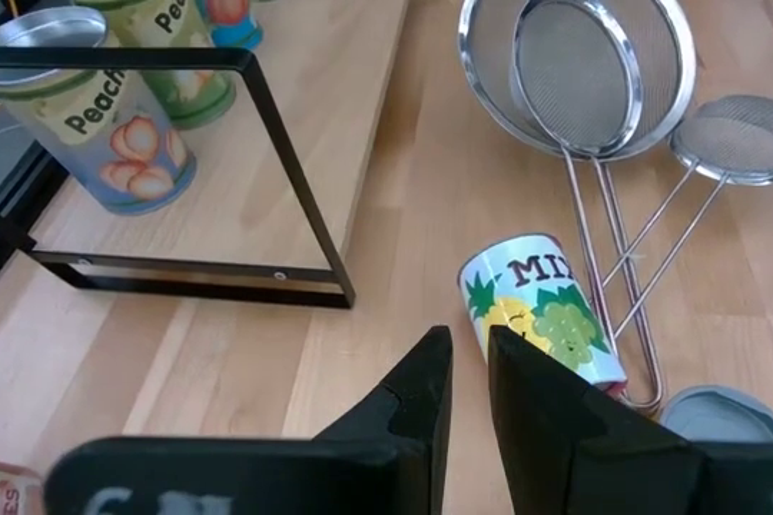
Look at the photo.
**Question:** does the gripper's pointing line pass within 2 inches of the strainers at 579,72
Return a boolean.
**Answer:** false

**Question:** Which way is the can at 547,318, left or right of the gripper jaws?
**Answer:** right

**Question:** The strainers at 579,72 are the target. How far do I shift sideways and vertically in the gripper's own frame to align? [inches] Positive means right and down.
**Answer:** [4.0, -2.8]

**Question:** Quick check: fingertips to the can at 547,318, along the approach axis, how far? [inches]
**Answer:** 4.1

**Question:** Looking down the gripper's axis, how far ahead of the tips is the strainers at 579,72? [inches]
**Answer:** 10.3

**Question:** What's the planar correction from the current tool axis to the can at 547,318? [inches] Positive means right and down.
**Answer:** [1.9, 1.8]

